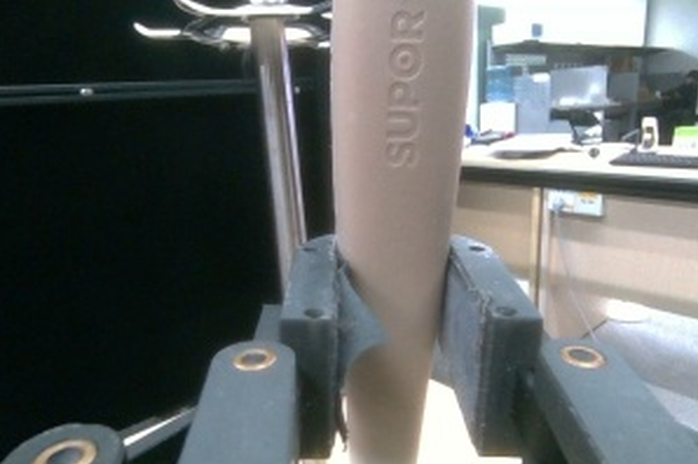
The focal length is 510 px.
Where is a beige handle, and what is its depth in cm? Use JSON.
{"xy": [401, 33], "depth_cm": 7.9}
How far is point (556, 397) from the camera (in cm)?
6.5
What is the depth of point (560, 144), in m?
1.827
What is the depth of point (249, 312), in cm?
168.8
